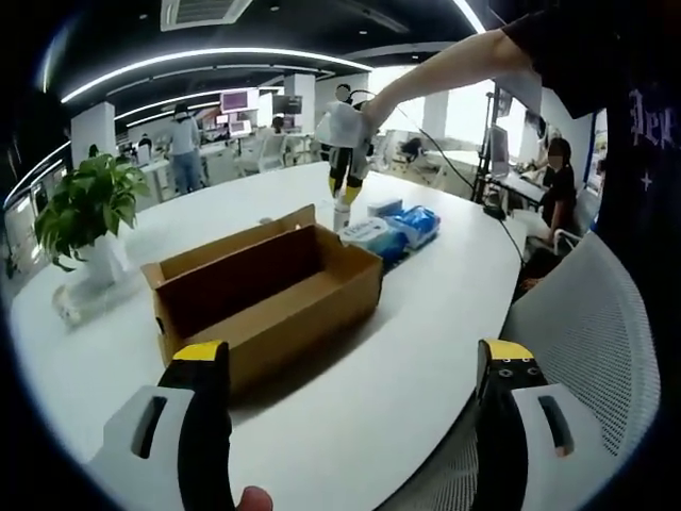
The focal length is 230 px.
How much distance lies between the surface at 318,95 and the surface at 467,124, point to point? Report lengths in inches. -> 178.6 in
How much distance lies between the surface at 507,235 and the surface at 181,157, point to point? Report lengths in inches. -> 117.1 in
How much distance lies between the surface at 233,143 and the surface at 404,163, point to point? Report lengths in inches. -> 136.8 in
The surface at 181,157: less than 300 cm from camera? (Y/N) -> Y
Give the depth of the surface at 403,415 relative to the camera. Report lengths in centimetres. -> 19.6 cm
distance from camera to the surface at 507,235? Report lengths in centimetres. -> 58.3 cm
